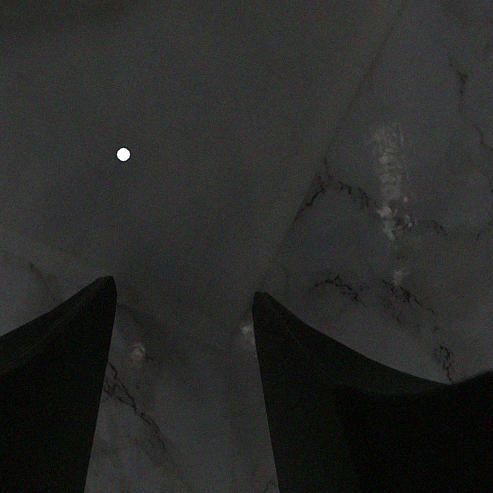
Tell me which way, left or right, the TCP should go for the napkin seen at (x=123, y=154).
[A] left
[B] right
[A] left
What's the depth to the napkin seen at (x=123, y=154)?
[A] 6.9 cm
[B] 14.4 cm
[B] 14.4 cm
